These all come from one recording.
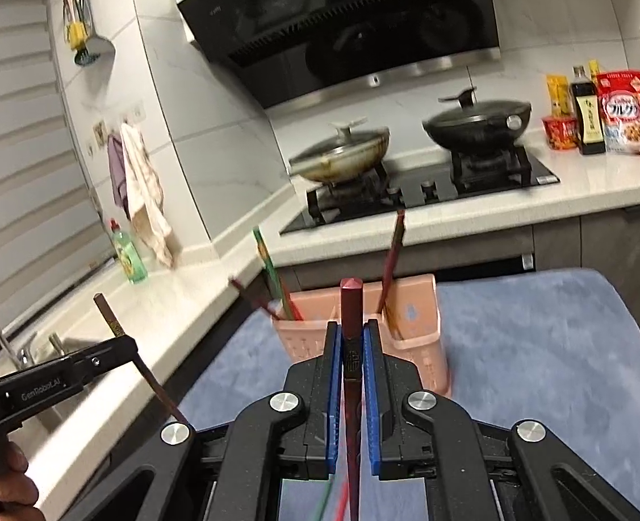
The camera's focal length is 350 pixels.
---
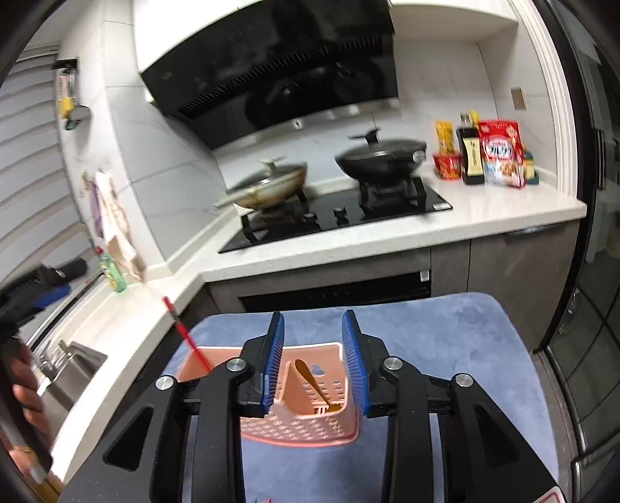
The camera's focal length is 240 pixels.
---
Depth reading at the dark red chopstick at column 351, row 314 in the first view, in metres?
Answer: 0.110
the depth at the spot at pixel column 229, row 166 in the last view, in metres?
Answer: 1.113
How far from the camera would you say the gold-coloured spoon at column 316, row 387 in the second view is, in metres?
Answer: 0.259
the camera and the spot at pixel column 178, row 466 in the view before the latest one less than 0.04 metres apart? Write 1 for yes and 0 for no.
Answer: 0
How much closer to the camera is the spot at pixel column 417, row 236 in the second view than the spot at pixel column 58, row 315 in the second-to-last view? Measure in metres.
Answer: 0.336
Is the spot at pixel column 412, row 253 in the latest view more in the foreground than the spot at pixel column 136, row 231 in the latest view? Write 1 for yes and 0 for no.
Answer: 1
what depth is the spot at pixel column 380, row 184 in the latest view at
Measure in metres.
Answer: 0.750
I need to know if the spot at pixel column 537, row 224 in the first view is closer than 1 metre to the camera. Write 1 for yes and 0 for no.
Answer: 1
